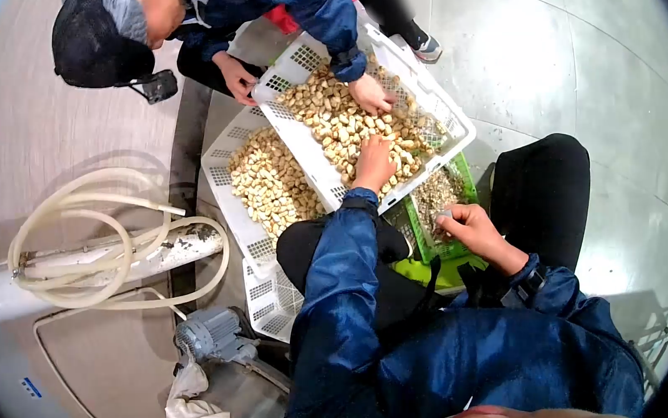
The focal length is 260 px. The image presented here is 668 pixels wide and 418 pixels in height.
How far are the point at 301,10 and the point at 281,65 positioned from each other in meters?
0.26

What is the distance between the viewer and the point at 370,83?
1.862ft

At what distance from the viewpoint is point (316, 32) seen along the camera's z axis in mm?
438

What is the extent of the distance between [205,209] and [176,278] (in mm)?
661

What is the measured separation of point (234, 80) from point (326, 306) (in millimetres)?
572

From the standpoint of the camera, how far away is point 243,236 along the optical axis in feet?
2.75

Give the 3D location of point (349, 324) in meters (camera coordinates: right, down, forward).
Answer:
(0.021, 0.149, 0.307)

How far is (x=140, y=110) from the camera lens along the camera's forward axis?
94.8cm

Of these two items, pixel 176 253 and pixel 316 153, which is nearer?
pixel 316 153

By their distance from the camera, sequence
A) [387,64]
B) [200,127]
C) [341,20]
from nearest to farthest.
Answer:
[341,20] < [387,64] < [200,127]

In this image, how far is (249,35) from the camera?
1048 millimetres

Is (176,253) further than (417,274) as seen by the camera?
Yes

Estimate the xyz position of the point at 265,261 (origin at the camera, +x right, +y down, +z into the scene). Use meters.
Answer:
(-0.236, 0.185, 0.858)

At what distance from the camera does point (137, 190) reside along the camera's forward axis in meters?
1.05

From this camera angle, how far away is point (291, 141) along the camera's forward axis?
0.63m

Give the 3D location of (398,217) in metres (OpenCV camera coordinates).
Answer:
(0.228, 0.030, 0.882)

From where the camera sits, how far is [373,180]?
491 millimetres

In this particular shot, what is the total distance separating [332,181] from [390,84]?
12.81 inches

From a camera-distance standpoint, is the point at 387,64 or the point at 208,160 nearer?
the point at 387,64

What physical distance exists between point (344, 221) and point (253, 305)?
825 millimetres

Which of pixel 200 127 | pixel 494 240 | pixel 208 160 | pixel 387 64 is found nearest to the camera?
pixel 494 240

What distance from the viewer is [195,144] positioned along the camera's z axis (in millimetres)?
1314

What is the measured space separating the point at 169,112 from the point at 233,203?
78.1 centimetres
